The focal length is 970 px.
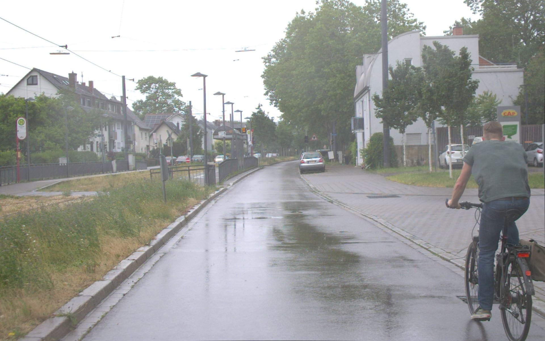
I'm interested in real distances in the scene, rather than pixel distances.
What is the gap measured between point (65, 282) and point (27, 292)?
3.81 feet

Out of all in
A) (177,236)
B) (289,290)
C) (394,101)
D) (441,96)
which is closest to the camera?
(289,290)

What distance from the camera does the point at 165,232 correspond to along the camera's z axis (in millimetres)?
16672

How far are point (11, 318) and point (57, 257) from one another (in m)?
3.61

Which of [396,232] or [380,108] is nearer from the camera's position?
[396,232]

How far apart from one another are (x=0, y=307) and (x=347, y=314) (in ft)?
10.4

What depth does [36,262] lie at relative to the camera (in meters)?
10.0

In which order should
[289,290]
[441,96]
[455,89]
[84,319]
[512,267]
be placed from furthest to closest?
[441,96]
[455,89]
[289,290]
[84,319]
[512,267]

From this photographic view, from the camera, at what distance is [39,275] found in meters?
9.53

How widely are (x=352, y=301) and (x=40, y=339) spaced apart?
3450 mm

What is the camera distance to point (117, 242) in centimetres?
1428

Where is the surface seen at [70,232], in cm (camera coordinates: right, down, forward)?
(-256, 83, 1244)

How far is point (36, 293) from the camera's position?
9.38 m

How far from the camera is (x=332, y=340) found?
796 centimetres

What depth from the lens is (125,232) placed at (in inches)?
590

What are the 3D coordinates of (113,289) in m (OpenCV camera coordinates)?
(-1.66, 1.28, 10.27)

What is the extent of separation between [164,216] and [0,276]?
10.6m

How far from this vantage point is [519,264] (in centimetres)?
702

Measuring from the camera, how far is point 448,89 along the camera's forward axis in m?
36.0

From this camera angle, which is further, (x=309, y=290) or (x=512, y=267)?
(x=309, y=290)

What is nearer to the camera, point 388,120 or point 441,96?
point 441,96

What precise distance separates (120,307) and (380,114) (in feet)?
190

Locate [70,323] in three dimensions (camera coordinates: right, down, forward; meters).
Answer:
(-1.68, 1.30, 8.16)
